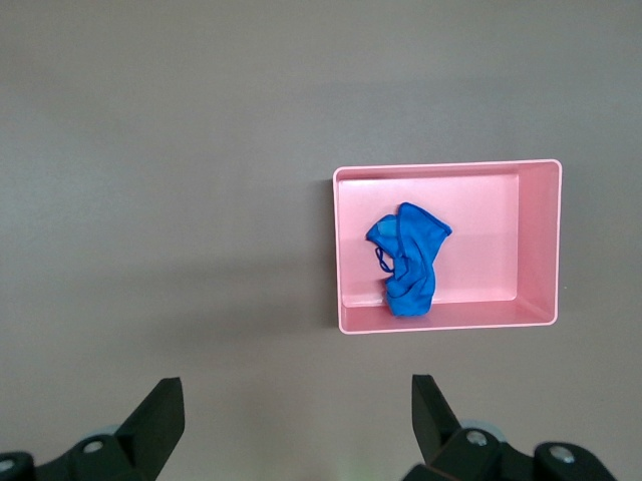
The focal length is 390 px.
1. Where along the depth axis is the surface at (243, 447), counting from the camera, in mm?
Roughly 701 mm from the viewpoint.
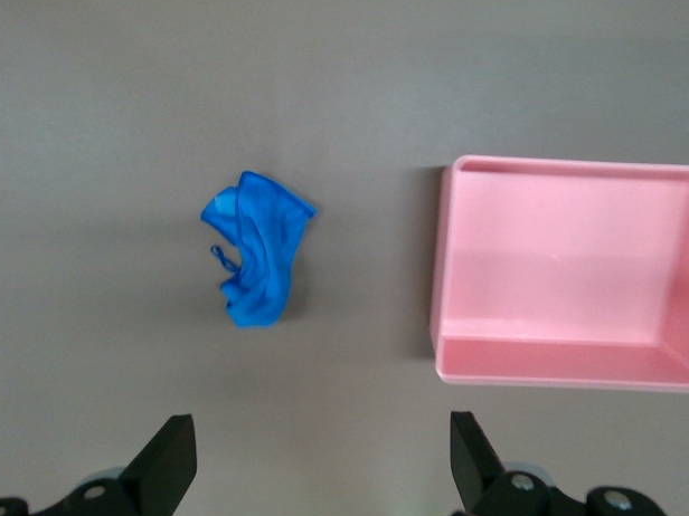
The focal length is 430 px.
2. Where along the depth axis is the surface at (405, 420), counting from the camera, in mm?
Roughly 598 mm from the viewpoint.
